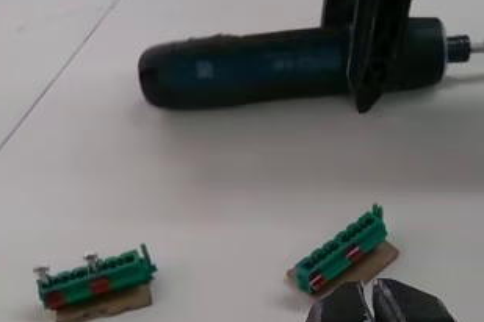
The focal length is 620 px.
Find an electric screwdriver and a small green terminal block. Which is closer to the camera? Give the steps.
Electric screwdriver: pixel (220, 71), depth ≈ 34.0 cm
Small green terminal block: pixel (359, 239), depth ≈ 26.4 cm
Depths: 26.4 < 34.0
Answer: small green terminal block
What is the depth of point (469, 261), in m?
0.270
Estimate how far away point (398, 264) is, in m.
0.272
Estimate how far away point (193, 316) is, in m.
0.264
